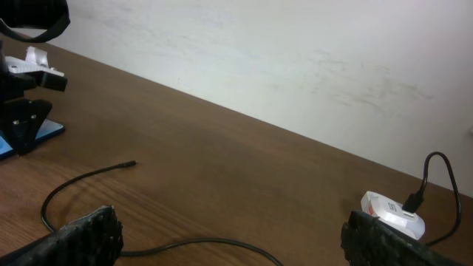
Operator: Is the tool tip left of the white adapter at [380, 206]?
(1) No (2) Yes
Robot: 2
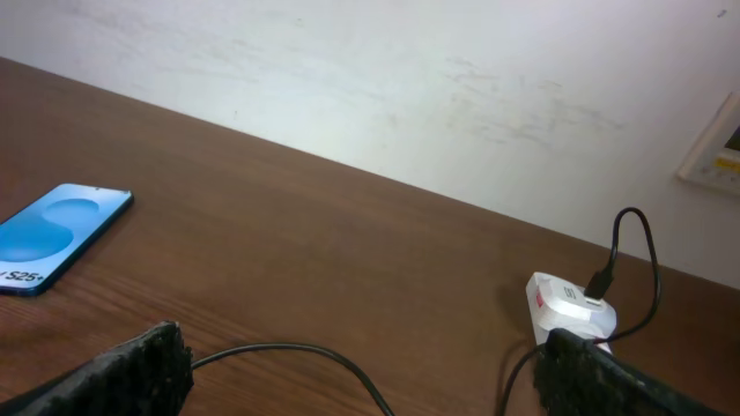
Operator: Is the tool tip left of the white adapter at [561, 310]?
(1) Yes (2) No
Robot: 1
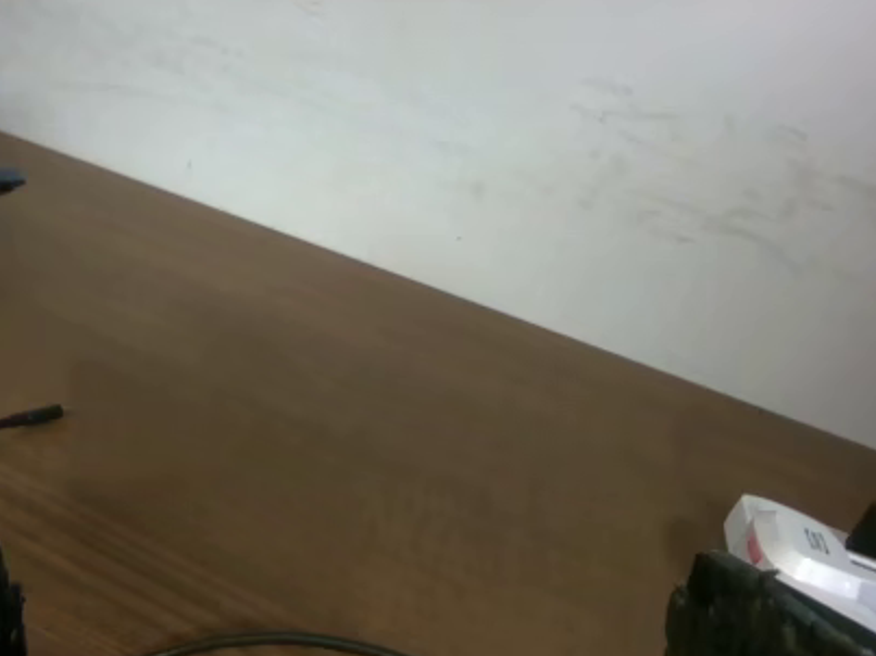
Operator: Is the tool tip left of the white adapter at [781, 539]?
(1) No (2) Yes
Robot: 2
